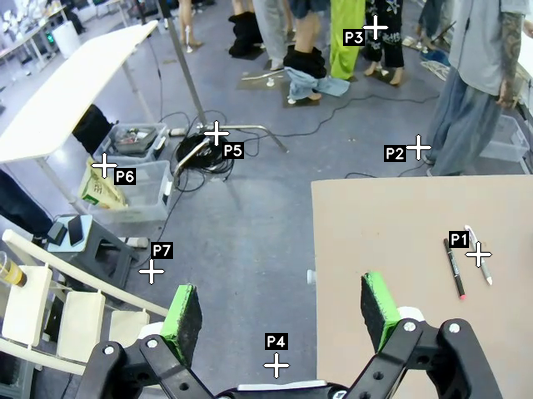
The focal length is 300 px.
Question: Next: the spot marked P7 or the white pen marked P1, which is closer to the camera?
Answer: the white pen marked P1

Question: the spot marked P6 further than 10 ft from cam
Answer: no

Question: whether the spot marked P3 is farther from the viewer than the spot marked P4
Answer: yes

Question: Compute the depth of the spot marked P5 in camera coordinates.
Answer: about 7 ft

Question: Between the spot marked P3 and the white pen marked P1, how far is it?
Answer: about 7 ft

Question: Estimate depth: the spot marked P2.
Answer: about 6 ft

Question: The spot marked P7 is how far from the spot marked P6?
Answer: about 3 ft

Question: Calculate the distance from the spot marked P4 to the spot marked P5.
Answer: about 5 ft

